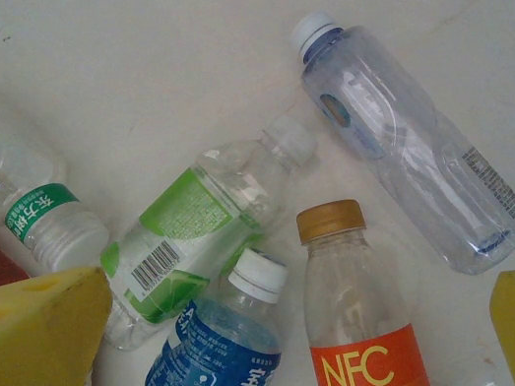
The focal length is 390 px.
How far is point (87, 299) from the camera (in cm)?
8.5
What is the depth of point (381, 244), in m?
0.253
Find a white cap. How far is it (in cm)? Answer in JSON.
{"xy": [316, 32], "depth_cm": 24.3}
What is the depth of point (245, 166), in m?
0.221
